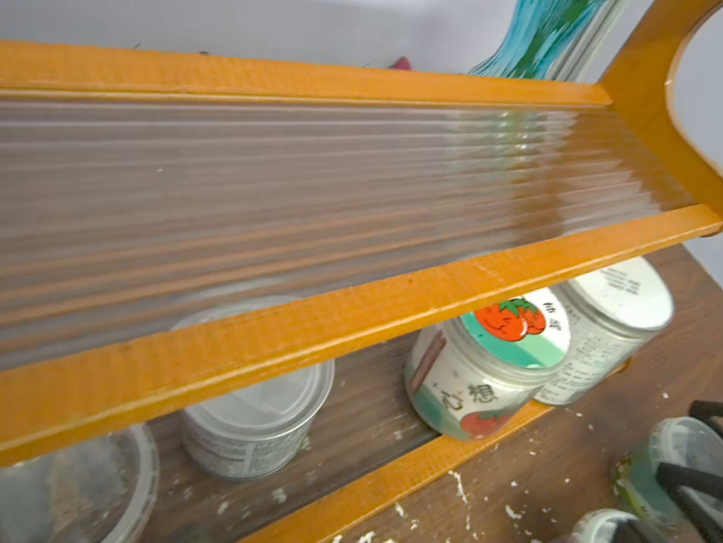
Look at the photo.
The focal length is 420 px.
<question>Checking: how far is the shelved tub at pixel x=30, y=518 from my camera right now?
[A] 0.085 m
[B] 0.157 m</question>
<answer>[B] 0.157 m</answer>
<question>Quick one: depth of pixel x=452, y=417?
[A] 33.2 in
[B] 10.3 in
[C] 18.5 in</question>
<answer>[B] 10.3 in</answer>
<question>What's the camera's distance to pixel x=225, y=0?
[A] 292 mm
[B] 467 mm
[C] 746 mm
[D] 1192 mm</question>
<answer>[B] 467 mm</answer>
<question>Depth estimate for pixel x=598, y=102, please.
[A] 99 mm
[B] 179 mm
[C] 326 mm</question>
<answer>[C] 326 mm</answer>
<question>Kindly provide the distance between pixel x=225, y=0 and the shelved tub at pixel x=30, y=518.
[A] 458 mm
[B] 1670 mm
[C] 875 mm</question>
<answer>[A] 458 mm</answer>
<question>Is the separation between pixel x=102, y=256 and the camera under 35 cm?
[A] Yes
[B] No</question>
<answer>[A] Yes</answer>
